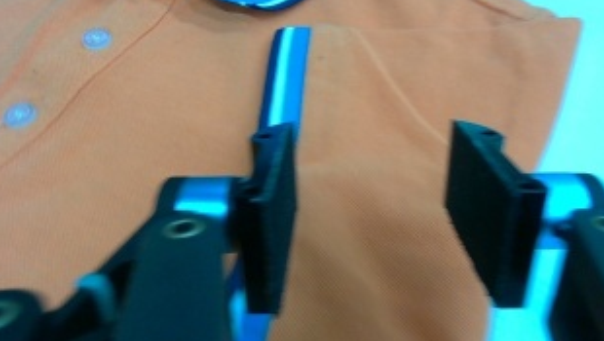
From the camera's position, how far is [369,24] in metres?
0.20

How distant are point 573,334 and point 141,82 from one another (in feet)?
0.61

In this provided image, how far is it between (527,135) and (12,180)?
0.654 feet

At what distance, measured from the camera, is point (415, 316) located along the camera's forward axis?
11.4 centimetres

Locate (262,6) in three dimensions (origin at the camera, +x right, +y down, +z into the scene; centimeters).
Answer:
(-1.8, -7.6, 20.1)

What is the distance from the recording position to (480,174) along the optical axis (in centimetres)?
8.9

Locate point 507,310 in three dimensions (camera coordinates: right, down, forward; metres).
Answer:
(0.064, 0.044, 0.125)

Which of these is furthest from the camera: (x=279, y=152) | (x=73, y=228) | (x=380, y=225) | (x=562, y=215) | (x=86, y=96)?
(x=86, y=96)

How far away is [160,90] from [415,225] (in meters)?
0.12

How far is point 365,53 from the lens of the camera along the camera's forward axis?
0.601 feet

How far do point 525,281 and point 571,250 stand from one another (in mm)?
14

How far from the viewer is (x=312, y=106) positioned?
170mm

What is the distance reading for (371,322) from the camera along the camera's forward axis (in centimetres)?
11.5

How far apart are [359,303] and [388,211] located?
1.36 inches

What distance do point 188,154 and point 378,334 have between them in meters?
0.10

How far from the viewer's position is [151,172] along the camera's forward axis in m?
0.17

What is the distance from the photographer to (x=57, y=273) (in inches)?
5.93

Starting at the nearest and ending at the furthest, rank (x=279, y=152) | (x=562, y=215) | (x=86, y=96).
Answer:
(x=562, y=215)
(x=279, y=152)
(x=86, y=96)

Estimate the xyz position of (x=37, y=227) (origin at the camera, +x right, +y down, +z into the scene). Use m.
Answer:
(-0.096, 0.021, 0.163)

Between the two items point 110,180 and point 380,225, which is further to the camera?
point 110,180

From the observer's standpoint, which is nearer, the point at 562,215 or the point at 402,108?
the point at 562,215

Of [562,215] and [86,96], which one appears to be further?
[86,96]

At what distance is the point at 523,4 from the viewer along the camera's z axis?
0.19 metres
